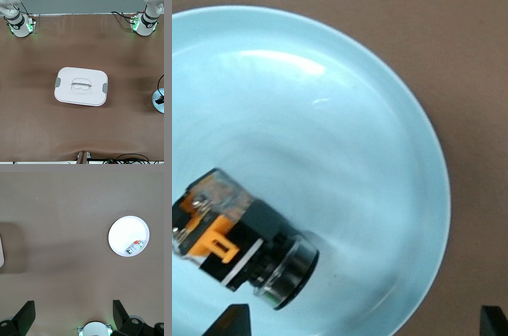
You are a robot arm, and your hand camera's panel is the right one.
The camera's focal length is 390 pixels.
Figure out whether the orange switch near (235, 240) lies left or right of the hand. Tell me briefly. -> Going by the photo, left.
whats the distance gripper tips -> the light blue plate near (316, 84)
Tell me briefly. -> Something like 11.1 cm.
How far does the TCP still need to travel forward to reach the level of the orange switch near (235, 240)? Tell me briefly. -> Approximately 0.7 cm.
